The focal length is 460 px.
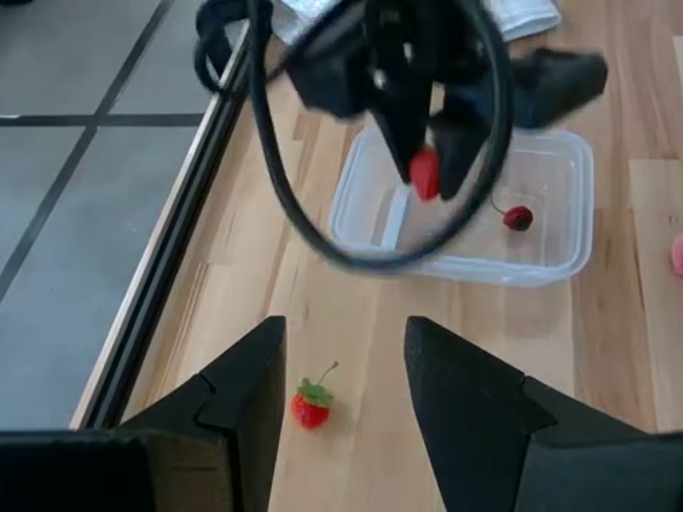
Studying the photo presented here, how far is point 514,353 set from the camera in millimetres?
319

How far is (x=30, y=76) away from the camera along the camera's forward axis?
2.287m

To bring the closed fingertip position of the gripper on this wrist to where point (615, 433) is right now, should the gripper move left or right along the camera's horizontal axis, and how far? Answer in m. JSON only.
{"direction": "right", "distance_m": 0.031}

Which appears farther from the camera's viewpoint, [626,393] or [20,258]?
[20,258]

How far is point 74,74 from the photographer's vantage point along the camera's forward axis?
2215mm

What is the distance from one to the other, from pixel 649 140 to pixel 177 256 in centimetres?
40.6

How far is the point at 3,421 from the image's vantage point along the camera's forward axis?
1323 millimetres

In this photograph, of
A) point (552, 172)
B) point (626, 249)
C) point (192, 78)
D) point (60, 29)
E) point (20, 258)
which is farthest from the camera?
point (60, 29)

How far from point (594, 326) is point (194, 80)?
6.705 feet

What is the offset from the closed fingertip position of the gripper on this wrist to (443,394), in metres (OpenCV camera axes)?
(0.015, 0.005, -0.025)

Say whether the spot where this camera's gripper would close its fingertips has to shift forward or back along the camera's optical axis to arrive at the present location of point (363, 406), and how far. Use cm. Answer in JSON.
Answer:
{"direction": "forward", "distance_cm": 21.0}

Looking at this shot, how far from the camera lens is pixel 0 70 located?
2371 mm

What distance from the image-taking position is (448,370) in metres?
0.083

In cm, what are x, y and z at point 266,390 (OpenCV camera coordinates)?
(-1.3, 2.3, 7.7)

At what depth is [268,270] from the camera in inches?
15.30

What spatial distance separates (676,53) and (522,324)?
0.297 metres

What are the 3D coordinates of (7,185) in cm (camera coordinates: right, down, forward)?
(-143.4, -30.3, 187.7)

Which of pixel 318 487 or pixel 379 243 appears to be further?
pixel 379 243

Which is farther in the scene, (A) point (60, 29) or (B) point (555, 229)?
(A) point (60, 29)

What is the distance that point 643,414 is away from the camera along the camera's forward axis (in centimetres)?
28.8

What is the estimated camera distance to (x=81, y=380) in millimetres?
1345

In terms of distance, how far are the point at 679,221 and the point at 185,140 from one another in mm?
1754

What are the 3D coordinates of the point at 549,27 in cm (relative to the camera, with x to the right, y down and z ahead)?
(20.5, -22.5, 46.7)

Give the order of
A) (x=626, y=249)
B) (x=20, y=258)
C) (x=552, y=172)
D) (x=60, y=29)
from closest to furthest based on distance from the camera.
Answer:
(x=626, y=249), (x=552, y=172), (x=20, y=258), (x=60, y=29)

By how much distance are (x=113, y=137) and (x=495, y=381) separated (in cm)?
215.4

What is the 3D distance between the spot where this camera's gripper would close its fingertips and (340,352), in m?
0.238

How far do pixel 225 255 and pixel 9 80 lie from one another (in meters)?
2.684
